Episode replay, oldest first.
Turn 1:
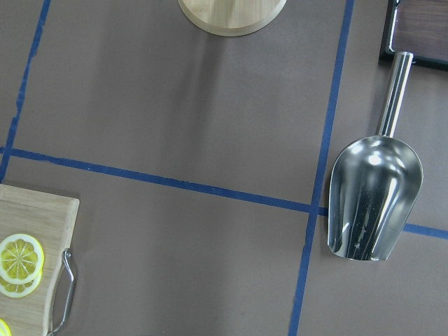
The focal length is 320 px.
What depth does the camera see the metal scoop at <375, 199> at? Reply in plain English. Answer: Around 35.8 cm.
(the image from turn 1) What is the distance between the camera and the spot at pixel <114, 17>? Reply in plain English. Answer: Roughly 43.3 cm.
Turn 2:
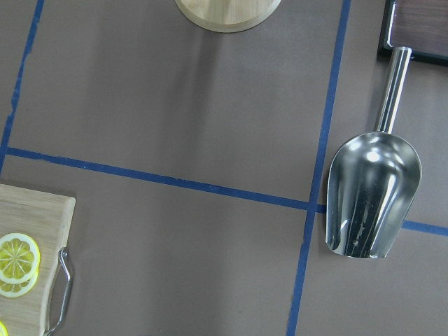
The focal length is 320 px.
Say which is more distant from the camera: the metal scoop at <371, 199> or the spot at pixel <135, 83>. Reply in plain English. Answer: That's the spot at pixel <135, 83>.
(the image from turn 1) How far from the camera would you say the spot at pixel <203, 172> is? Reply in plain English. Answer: Looks like 40.8 cm.
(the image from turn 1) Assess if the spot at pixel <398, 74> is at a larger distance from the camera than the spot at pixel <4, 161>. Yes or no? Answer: No.
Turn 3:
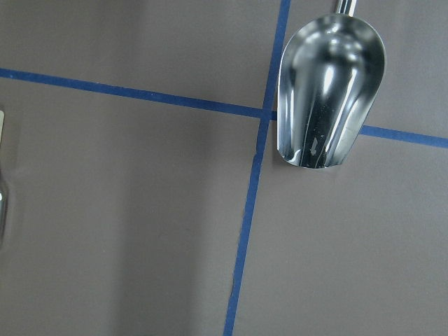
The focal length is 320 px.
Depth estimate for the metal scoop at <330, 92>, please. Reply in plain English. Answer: 30.8 cm from the camera.
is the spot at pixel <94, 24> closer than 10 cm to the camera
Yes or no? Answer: No.
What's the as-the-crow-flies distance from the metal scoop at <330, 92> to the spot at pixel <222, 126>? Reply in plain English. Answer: Approximately 11.5 cm.
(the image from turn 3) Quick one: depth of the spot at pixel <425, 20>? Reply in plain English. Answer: 33.7 cm from the camera.
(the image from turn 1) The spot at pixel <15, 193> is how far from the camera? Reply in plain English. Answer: Close to 40.2 cm.
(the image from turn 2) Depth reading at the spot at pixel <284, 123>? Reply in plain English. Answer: Roughly 40.4 cm.
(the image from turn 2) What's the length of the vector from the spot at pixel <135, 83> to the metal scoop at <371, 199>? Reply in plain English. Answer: Around 31.8 cm.
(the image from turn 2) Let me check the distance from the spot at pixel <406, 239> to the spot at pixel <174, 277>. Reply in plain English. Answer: Somewhere around 28.2 cm.
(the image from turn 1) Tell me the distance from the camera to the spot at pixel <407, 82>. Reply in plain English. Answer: Approximately 40.7 cm.
